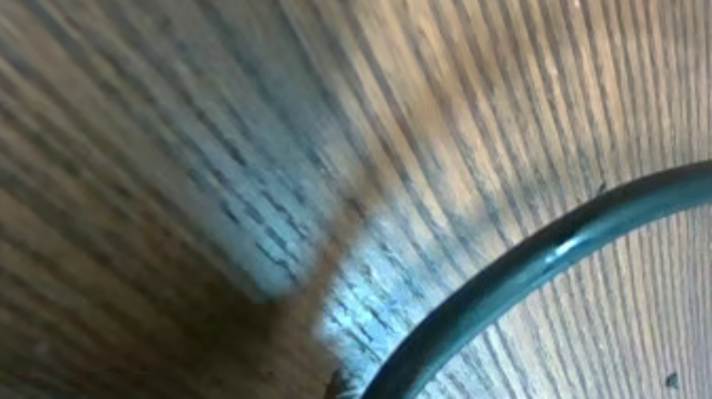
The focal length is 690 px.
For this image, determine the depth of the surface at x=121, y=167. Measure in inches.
2.5 in.
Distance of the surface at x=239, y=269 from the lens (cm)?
7.5 cm.
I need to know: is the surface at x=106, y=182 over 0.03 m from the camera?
Yes.
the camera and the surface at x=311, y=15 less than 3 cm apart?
No.
